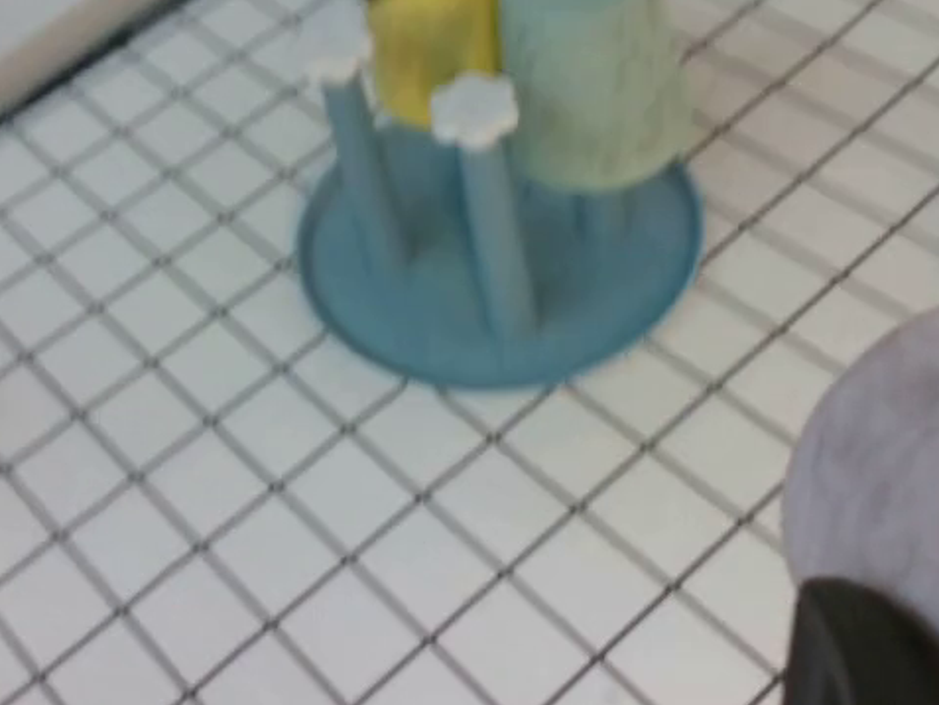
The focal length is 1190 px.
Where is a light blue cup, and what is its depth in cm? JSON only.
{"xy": [591, 64], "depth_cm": 44.4}
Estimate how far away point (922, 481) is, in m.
0.112
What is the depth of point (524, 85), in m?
0.463
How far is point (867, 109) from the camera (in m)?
0.569
